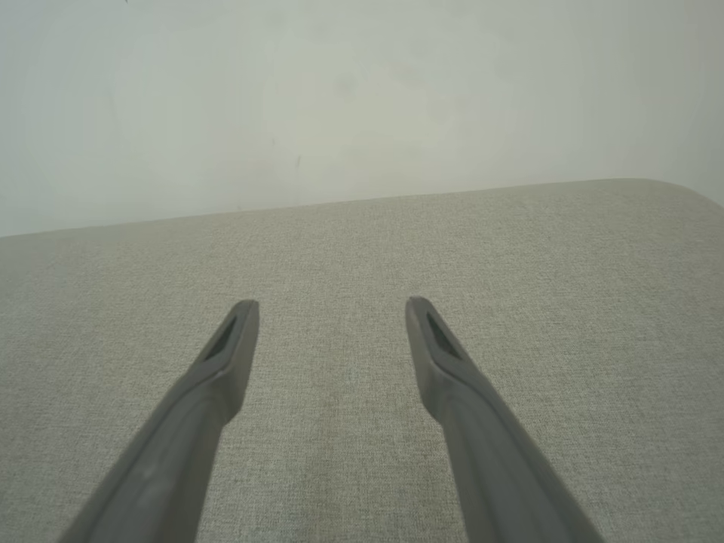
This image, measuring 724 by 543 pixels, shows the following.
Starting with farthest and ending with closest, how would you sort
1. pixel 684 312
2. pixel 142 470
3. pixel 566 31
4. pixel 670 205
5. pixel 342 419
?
1. pixel 566 31
2. pixel 670 205
3. pixel 684 312
4. pixel 342 419
5. pixel 142 470

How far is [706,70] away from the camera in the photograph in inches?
19.91

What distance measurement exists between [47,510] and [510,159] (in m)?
0.65

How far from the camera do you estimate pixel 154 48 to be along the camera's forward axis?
1.722 feet

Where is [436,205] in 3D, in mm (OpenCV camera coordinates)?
(81, -72, 415)

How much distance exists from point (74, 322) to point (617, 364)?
0.40 meters

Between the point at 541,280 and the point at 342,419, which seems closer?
the point at 342,419

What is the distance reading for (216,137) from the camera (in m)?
0.59

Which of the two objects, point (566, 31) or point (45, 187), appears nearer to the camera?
point (566, 31)

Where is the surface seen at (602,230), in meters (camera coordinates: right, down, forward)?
(0.218, -0.037, 0.344)

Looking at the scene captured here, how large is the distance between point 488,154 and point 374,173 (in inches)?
6.89

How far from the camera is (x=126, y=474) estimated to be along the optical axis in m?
0.06

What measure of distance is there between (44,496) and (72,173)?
24.75 inches

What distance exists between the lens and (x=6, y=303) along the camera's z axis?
13.00 inches

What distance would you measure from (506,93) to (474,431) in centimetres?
57.2

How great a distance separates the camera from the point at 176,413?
0.223 ft

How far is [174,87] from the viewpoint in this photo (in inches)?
21.69

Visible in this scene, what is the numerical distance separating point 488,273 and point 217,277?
0.758 ft

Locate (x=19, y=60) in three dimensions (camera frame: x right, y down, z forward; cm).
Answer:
(-51.5, -31.9, 53.4)

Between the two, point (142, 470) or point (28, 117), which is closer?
point (142, 470)

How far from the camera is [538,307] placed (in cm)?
26.3

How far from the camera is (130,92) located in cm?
55.6

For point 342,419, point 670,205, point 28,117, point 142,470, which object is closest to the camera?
point 142,470
